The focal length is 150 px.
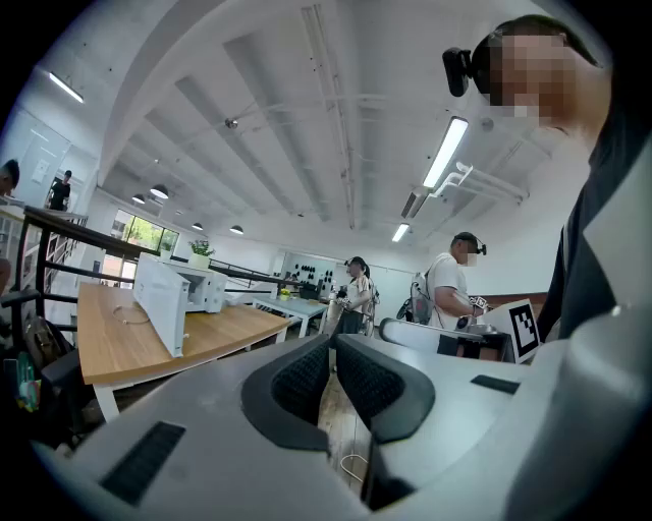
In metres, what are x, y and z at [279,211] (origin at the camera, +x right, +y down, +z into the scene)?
(-1.931, -1.996, 5.847)

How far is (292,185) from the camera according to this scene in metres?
4.17

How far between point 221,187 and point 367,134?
4.77 m

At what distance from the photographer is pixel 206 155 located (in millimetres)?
2908

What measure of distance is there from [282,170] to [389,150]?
8.670 ft

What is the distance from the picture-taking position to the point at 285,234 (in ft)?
19.24

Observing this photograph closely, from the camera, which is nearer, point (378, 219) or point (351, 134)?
point (351, 134)

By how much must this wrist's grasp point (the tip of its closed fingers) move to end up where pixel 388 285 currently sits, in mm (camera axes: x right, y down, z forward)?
(2088, 799, 4966)

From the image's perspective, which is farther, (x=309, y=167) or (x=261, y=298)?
(x=309, y=167)

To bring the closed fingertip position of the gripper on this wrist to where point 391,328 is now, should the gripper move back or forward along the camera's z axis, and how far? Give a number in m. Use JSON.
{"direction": "forward", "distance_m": 0.025}

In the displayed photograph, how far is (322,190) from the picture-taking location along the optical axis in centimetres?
413.9

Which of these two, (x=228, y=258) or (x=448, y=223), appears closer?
(x=448, y=223)

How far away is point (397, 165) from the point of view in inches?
98.48

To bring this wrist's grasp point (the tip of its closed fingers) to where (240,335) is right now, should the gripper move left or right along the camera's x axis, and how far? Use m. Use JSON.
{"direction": "left", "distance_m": 0.438}

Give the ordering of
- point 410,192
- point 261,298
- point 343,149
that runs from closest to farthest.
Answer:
point 261,298
point 343,149
point 410,192

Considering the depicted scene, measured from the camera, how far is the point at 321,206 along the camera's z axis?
5019 mm

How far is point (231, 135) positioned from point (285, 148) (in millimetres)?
1355

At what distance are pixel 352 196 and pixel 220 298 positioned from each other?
360.5 cm

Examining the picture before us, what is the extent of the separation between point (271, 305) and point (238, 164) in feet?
12.84

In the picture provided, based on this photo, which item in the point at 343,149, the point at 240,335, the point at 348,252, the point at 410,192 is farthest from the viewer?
the point at 348,252

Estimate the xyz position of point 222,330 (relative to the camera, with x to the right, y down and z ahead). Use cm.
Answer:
(-52.4, 34.7, 64.1)

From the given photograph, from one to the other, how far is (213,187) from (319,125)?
4358 millimetres

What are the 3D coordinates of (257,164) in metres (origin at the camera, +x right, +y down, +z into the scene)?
(-1.873, -2.568, 3.481)

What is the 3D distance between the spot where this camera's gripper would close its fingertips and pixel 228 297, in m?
1.30

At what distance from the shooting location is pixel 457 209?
275.9 centimetres

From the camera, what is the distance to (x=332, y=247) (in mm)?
5670

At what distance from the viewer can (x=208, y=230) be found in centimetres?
600.4
